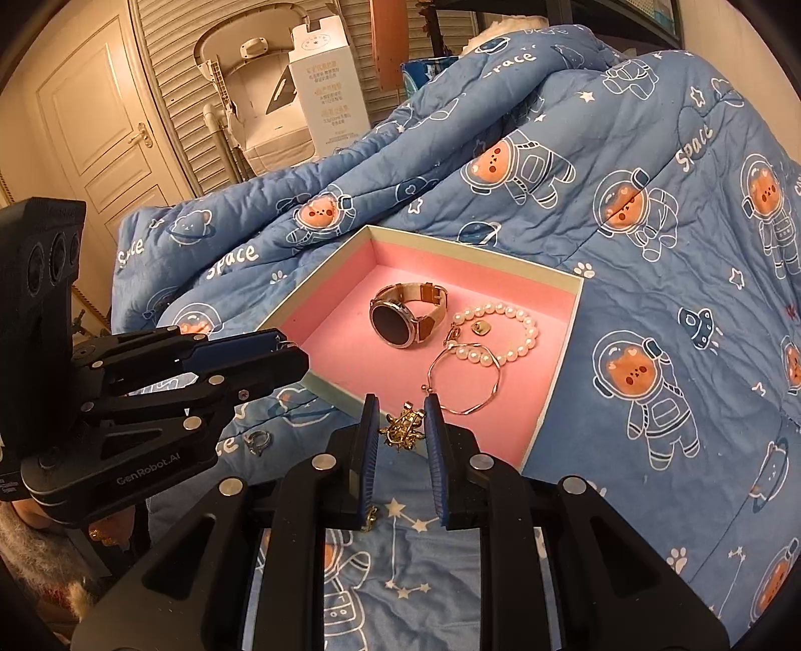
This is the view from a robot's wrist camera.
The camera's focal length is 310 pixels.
The direct distance between the gold brooch at [401, 432] and the blue blanket at [638, 177] works out to 307 millimeters.
The real-world width of the watch is close to 58 millimeters.
Of the gold brooch at [401, 432] and the watch, the camera is closer to the gold brooch.
The distance between the camera and the blue blanket comes out to 206 millimeters.
